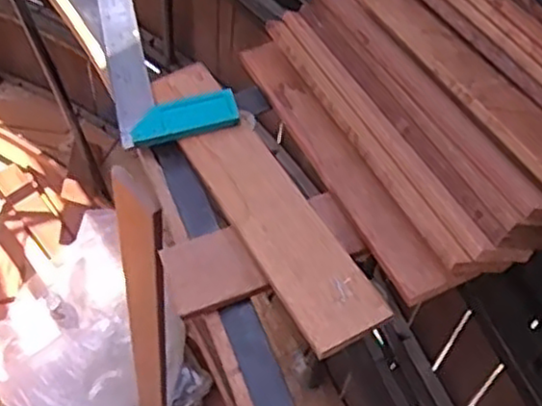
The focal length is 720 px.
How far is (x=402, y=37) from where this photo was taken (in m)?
0.672

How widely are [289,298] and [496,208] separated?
17.2 centimetres

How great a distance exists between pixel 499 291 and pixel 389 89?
1.113 feet

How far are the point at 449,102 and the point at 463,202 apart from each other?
0.105 meters

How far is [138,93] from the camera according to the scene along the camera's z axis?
0.717 meters

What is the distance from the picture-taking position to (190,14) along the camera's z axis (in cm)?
139.5

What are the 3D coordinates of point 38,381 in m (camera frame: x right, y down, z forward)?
(-0.402, 0.308, 1.231)

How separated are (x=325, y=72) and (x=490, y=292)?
1.201 ft

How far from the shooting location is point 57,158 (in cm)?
165.7

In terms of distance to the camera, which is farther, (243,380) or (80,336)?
(80,336)

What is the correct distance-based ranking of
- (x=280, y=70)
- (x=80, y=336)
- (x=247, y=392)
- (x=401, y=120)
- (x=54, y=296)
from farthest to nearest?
1. (x=54, y=296)
2. (x=80, y=336)
3. (x=280, y=70)
4. (x=401, y=120)
5. (x=247, y=392)

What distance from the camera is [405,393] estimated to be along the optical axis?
109.4cm

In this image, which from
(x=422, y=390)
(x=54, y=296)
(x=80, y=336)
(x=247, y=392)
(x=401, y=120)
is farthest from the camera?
(x=54, y=296)

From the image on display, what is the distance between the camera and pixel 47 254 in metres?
1.508

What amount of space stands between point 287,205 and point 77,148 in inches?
44.47

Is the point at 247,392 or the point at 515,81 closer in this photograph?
the point at 247,392

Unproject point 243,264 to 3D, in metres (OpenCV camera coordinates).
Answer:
(-0.023, 0.050, 0.581)

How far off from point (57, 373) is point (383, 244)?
816mm

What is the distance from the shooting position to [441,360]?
105.2 cm

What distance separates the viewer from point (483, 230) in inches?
21.06

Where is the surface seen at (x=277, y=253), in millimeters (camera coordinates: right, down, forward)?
(5, 41, 579)

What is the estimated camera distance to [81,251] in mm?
1384

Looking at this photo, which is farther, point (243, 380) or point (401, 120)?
point (401, 120)
